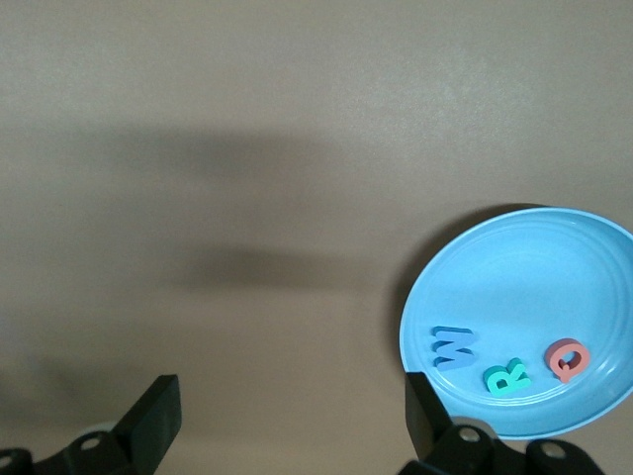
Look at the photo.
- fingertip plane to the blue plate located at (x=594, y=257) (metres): 0.126
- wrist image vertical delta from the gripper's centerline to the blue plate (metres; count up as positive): 0.031
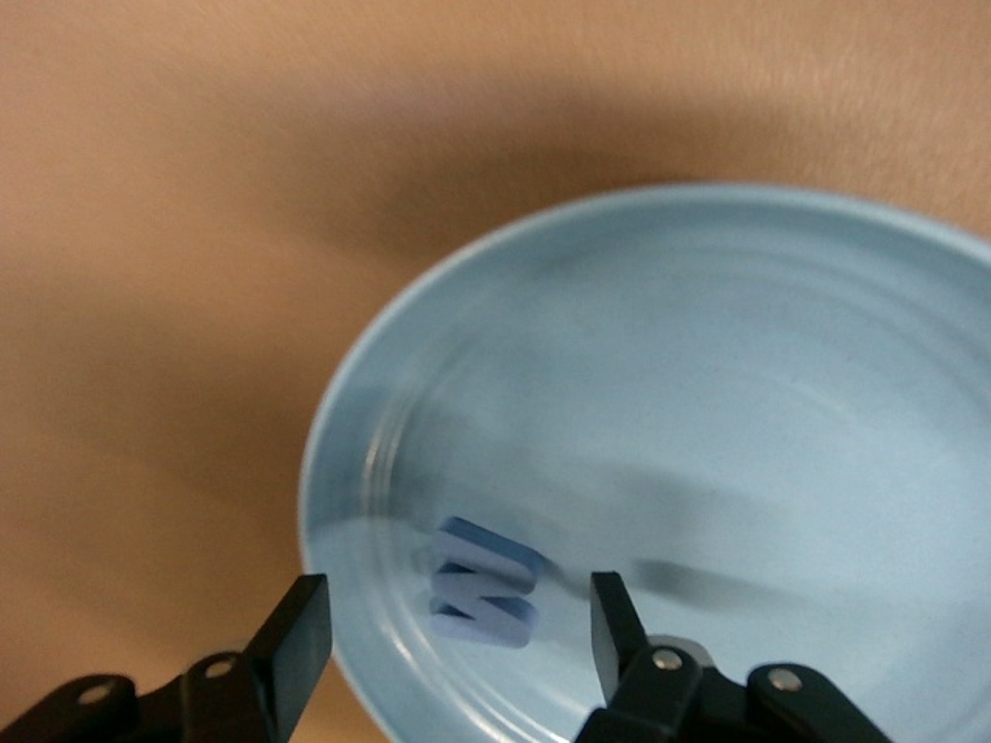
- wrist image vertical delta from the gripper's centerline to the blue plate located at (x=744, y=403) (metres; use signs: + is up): 0.056
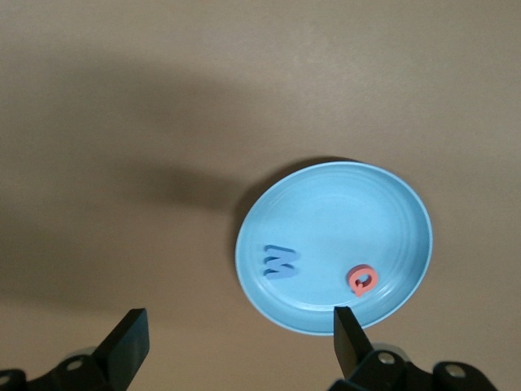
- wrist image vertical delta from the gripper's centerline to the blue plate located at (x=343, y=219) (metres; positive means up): 0.018
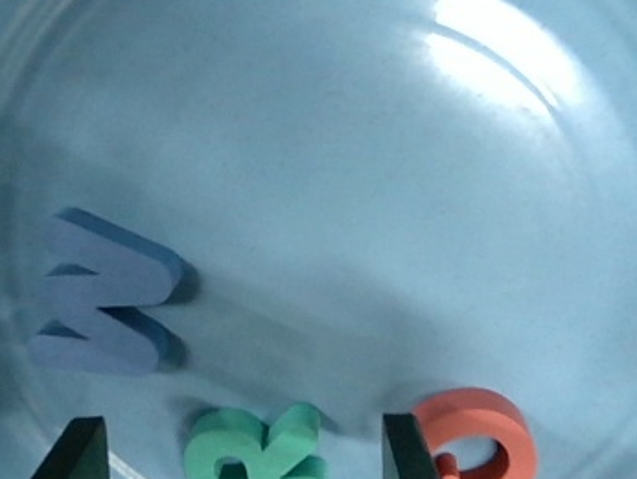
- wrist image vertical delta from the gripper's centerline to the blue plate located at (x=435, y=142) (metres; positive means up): 0.069
